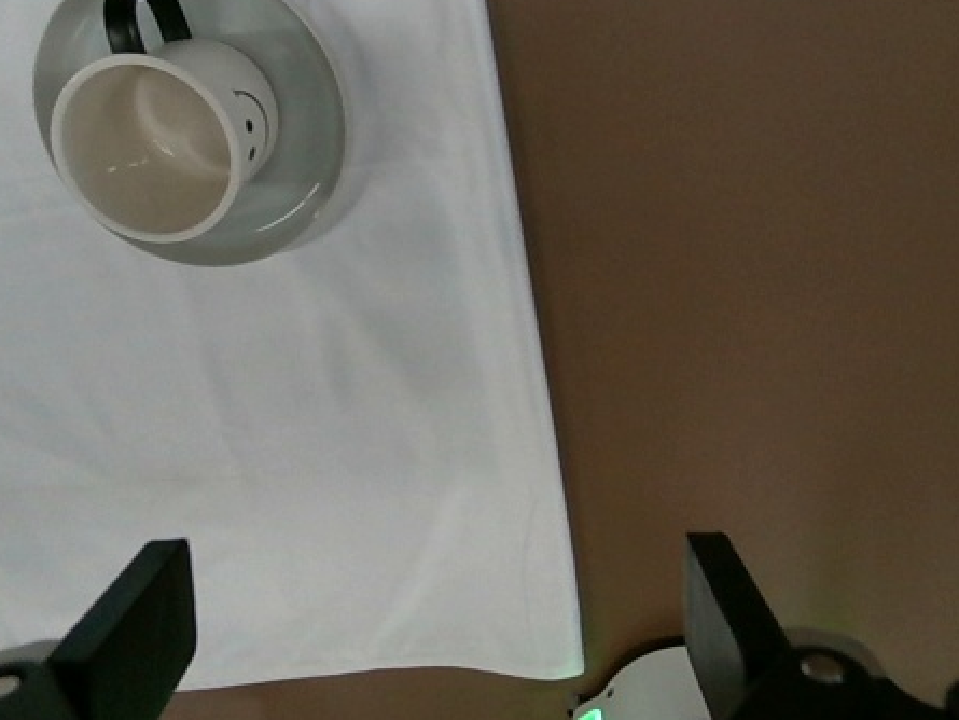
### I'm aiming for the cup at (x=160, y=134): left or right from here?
Left

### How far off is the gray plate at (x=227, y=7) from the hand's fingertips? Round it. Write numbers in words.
Thirty-eight centimetres

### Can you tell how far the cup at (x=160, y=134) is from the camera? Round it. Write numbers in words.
Forty-nine centimetres

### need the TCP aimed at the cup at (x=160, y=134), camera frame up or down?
Up

